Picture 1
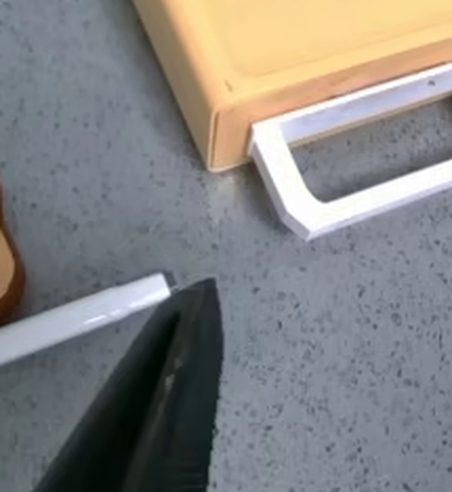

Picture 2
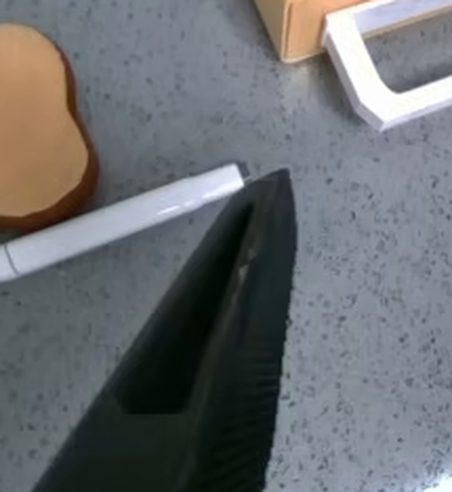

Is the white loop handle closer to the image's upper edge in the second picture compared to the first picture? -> yes
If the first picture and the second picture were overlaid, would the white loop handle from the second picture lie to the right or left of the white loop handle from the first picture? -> right
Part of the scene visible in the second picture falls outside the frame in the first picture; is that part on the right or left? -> left
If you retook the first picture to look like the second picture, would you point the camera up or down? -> down
